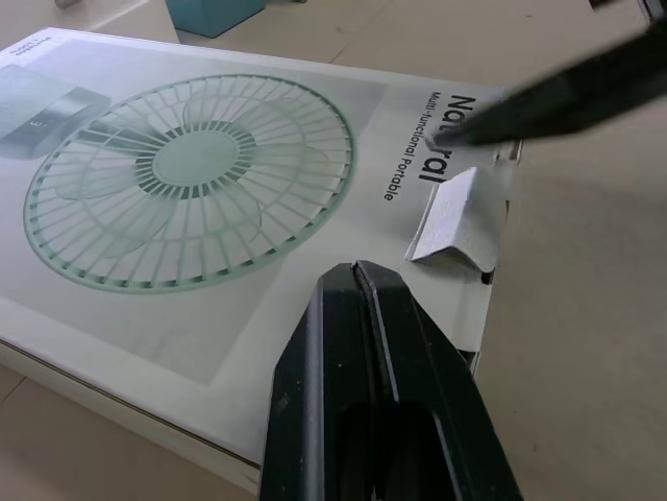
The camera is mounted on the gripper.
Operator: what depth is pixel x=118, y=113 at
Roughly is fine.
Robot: 16 centimeters.
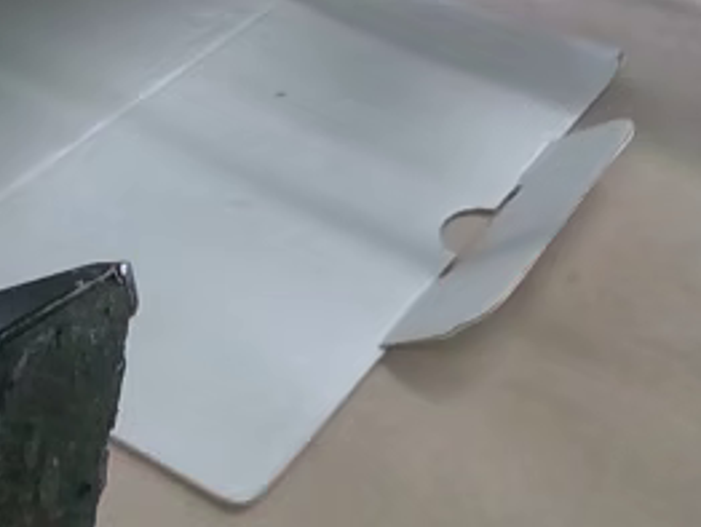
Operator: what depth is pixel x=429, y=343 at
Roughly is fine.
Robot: 18 centimeters.
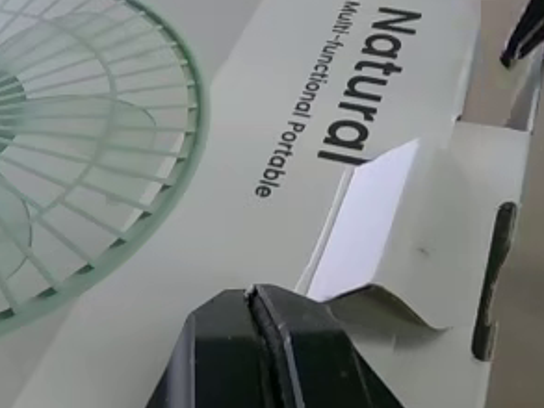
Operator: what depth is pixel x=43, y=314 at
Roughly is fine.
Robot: 10 centimeters.
